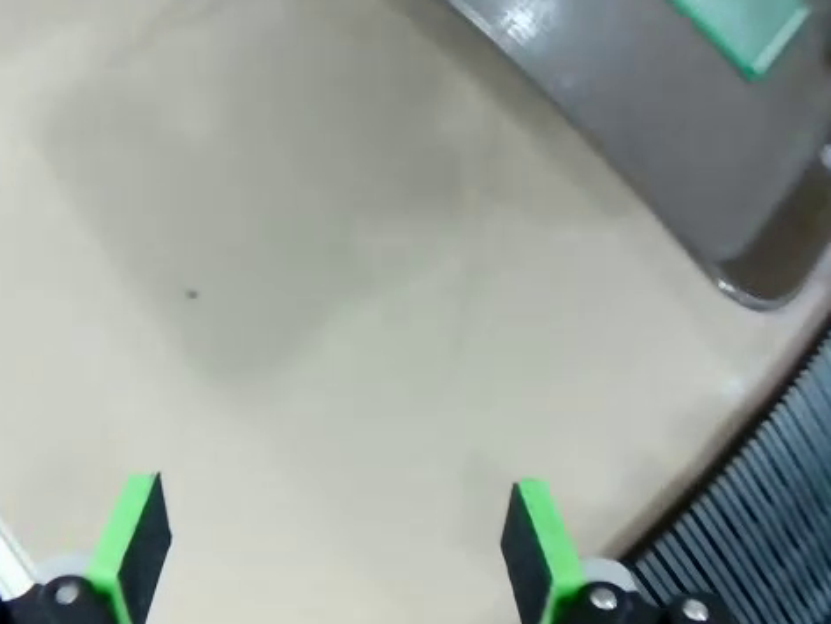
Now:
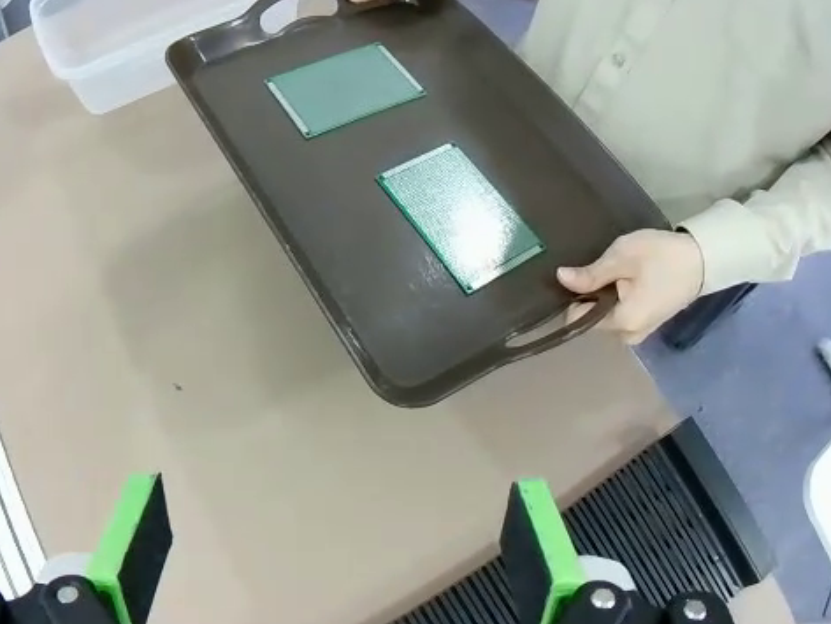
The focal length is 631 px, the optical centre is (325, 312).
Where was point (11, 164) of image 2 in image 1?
out of view
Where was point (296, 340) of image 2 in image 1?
[370, 181]
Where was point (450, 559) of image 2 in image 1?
[652, 483]
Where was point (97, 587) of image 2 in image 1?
on the gripper
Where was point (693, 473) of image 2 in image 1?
out of view
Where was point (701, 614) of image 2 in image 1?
on the gripper
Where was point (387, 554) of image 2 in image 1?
[568, 495]
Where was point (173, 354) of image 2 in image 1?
[174, 239]
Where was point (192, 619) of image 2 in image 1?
out of view
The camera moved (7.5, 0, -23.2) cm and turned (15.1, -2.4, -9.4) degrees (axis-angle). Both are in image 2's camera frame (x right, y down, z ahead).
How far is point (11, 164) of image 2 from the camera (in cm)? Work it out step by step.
Same point in image 1: out of view, so can't triangulate
Depth ≈ 69.9 cm
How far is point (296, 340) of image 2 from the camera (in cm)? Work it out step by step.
Same point in image 1: (370, 181)
Lens distortion: small
Without the rotation = (370, 181) rotated by (-15.1, 2.4, 9.4) degrees = (403, 359)
Parallax in x = 403 - 296 = 107 px
Pixels from centre = 403 - 325 = 78 px
Depth = (focal length * move right - pixels from centre * move ahead) / parallax = (631 * 7.5 - 78 * (-23.2)) / 107 = (4732.5 - (-1809.6)) / 107 = 6542.1 / 107 = 61.1 cm
